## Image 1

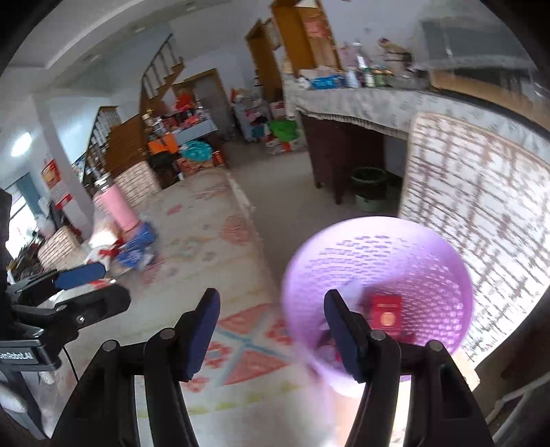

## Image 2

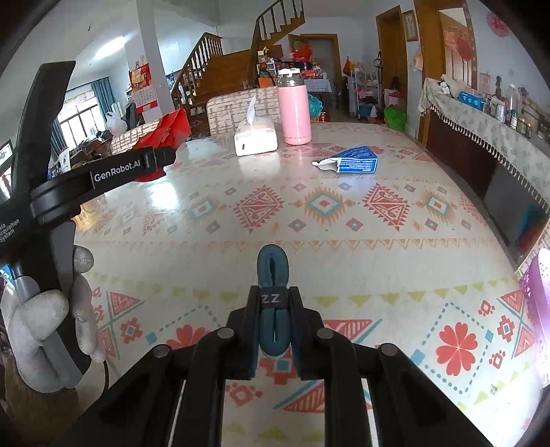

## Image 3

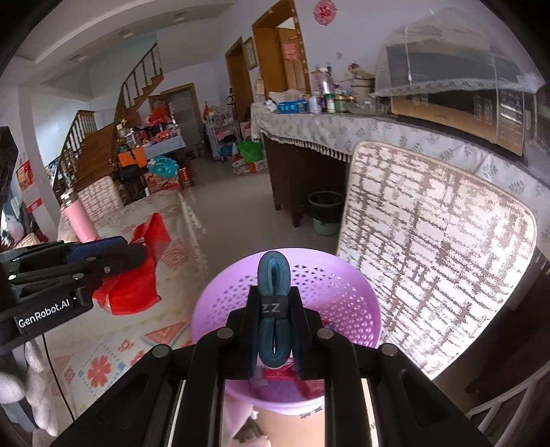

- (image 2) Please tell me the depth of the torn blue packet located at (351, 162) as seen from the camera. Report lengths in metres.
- I'd say 0.313 m.
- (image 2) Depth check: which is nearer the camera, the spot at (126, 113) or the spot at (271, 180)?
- The spot at (271, 180) sits closer.
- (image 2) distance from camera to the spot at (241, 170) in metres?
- Looks like 0.400 m.
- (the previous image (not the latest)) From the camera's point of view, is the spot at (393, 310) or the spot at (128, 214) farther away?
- Farther: the spot at (128, 214)
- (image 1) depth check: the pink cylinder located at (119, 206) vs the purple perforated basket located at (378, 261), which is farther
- The pink cylinder lies farther out.
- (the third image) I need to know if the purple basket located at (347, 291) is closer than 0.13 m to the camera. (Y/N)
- N.
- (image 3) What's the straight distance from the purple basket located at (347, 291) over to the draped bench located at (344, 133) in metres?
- Roughly 0.743 m in a straight line.
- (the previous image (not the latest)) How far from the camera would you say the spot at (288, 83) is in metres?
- Around 0.361 m.
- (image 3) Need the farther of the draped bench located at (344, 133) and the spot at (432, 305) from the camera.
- I'd go with the draped bench located at (344, 133).
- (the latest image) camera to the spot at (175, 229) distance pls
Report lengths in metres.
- Looks like 0.441 m.
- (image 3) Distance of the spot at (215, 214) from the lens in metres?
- Depth: 2.086 m.
